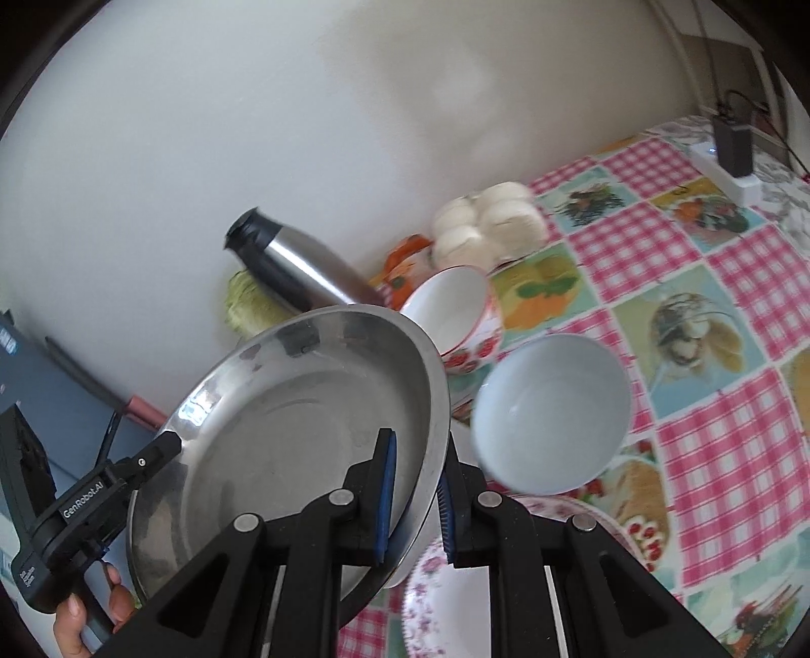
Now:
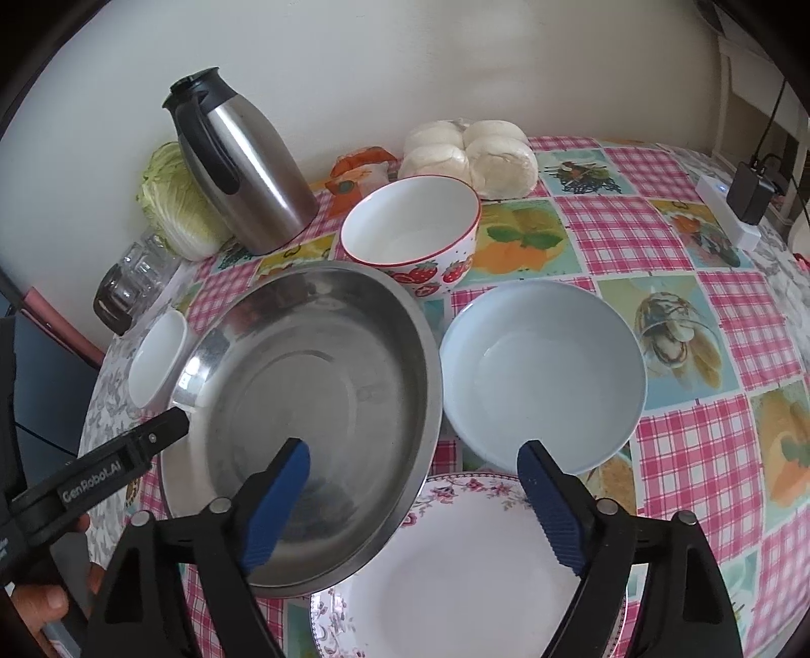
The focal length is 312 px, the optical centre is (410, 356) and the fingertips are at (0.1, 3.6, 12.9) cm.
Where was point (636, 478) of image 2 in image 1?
[663, 479]
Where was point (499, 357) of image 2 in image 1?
[526, 407]
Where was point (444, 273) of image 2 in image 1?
[476, 351]
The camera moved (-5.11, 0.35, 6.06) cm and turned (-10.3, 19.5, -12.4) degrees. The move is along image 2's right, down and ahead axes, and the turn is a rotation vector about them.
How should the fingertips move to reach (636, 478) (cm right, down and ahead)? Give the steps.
Same point in image 1: (663, 479)
Lens distortion: large, but it mostly cancels out here
Corrected for the turn = (663, 479) rotated by (10.3, -19.5, 12.4) degrees = (494, 434)
Shift in x = 494 - 636 = -142 px
Pixels from centre = 494 - 410 = 84 px
Depth = (focal length * move right - pixels from centre * move ahead) / shift = (312 * (-5.11) - 84 * 6.06) / (-142) = (-1594.32 - 509.04) / (-142) = -2103.36 / (-142) = 14.8 cm
Right of the camera ~ 14.3 cm
Down from the camera ~ 7.7 cm
Offset = (right, down, depth) - fingertips = (14.3, 7.7, 14.8) - (0.1, 3.6, 12.9) = (14.2, 4.1, 1.9) cm
Would the fingertips close on that exact spot? no
